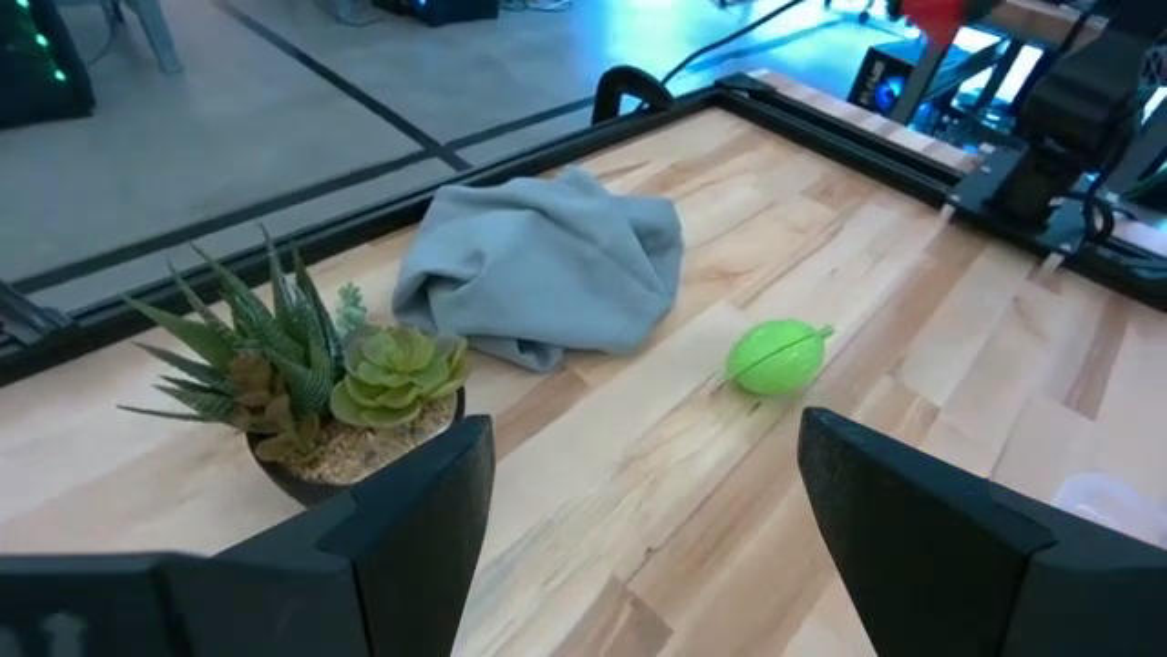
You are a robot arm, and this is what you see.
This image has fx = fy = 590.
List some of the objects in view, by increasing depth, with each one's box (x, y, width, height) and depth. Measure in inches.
1. potted succulent plant: [122, 241, 347, 263]; 10.5 in
2. green lime: [726, 319, 107, 77]; 15.3 in
3. gray cloth: [392, 168, 290, 204]; 15.4 in

